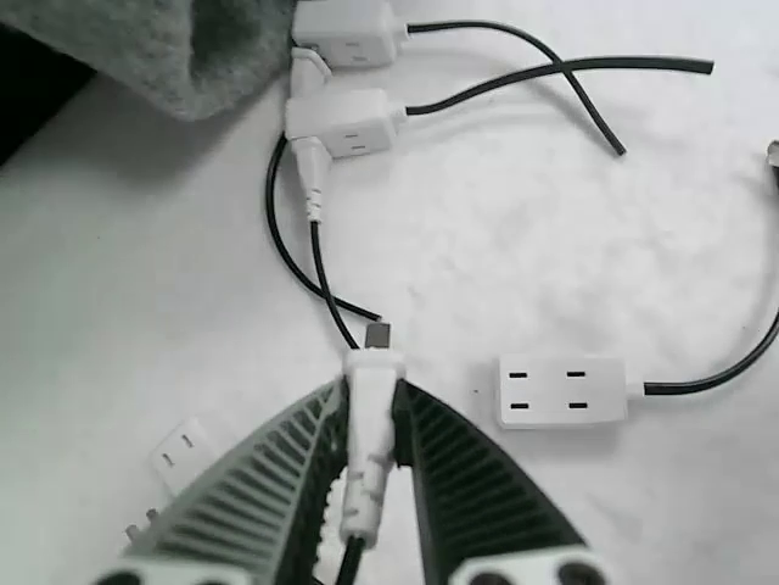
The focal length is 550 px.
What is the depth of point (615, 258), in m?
0.215
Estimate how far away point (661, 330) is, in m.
0.210
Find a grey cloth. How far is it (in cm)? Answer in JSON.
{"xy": [168, 67], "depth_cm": 20.1}
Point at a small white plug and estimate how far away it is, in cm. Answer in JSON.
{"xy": [356, 33], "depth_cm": 23.8}
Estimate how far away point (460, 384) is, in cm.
22.1
